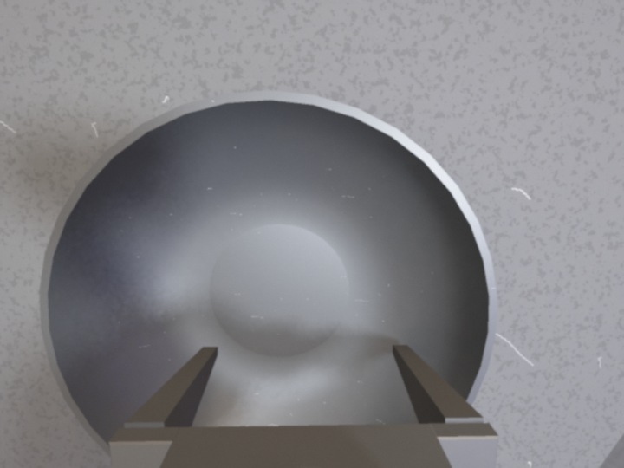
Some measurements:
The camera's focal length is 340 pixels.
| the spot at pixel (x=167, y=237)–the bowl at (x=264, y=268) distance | 46 millimeters. |
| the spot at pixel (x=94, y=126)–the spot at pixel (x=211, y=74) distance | 59 millimeters. |
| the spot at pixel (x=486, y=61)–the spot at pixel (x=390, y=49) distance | 43 millimeters. |
